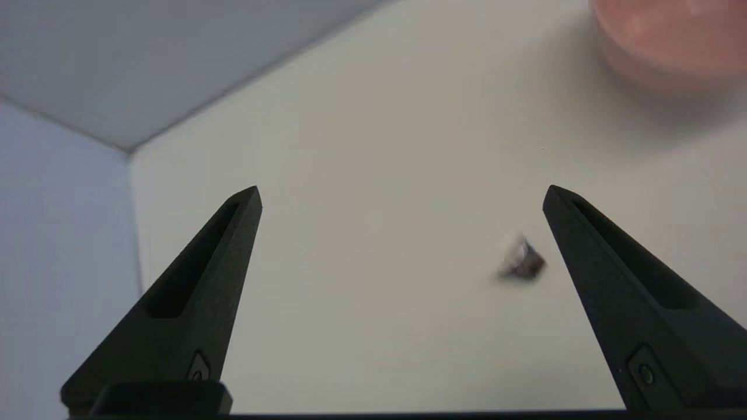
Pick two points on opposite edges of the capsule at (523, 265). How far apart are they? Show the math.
Physical size ≈ 2.9 cm
Edge pixels: (506, 254), (538, 274)
Size in the image = √((538 − 506)² + (274 − 254)²) = 38 px
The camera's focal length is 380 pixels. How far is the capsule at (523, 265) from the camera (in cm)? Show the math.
Distance = focal length × physical size ÷ size in the image = 380 × 2.9 ÷ 38 = 29.0 cm
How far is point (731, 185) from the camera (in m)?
0.274
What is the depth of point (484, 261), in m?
0.316
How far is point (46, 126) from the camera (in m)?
0.393
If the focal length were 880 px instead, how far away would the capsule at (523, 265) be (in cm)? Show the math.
Distance = focal length × physical size ÷ size in the image = 880 × 2.9 ÷ 38 = 67.2 cm
